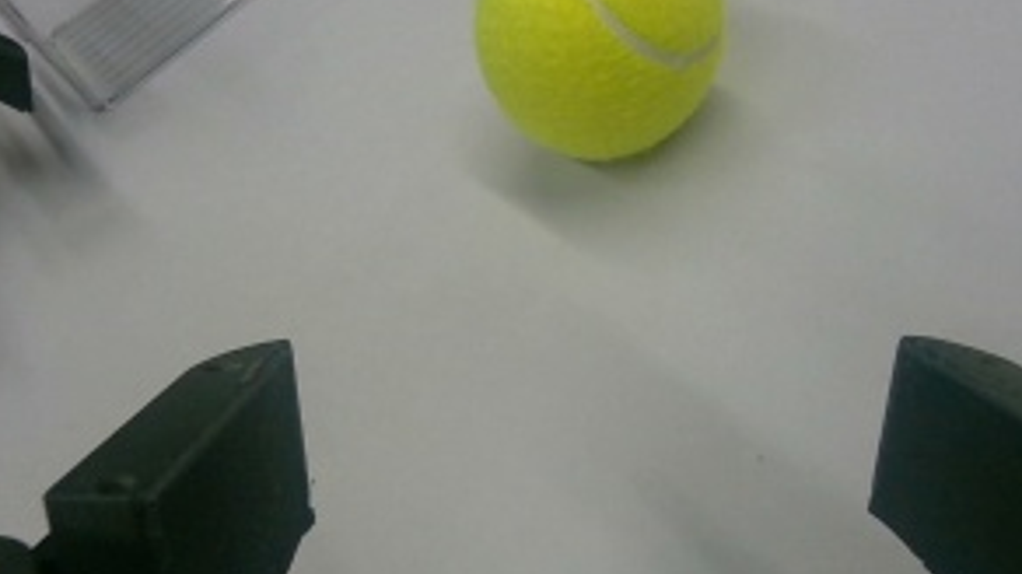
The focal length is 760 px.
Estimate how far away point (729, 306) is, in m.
0.187
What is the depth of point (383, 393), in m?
0.205
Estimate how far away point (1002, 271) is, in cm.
17.0
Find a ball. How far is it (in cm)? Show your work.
Location: (603, 61)
Edge pixels: (481, 70), (715, 70)
Size in the image = 715 − 481 = 234 px
Real size ≈ 6.0 cm
Depth = focal length × real size / size in the image = 760 × 6.0 / 234 = 19.5 cm
